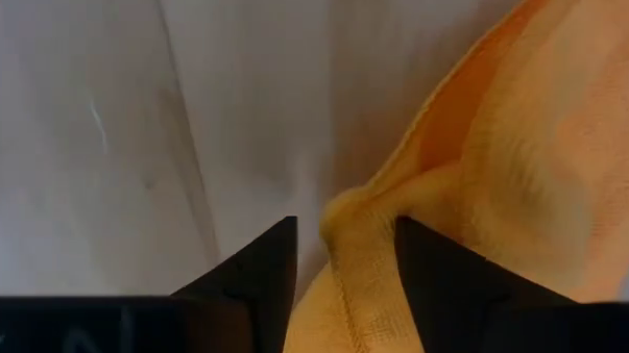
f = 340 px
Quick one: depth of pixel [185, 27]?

Approx. 9.7 centimetres

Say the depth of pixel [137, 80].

Approx. 10.2 centimetres

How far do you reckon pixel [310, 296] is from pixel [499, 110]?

Approx. 8.8 centimetres

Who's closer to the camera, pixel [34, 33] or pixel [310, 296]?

Pixel [34, 33]

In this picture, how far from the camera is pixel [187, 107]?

Approx. 10.7 centimetres

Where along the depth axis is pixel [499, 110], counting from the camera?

Approx. 9.6 centimetres

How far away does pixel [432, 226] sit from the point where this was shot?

Approx. 10.5 centimetres

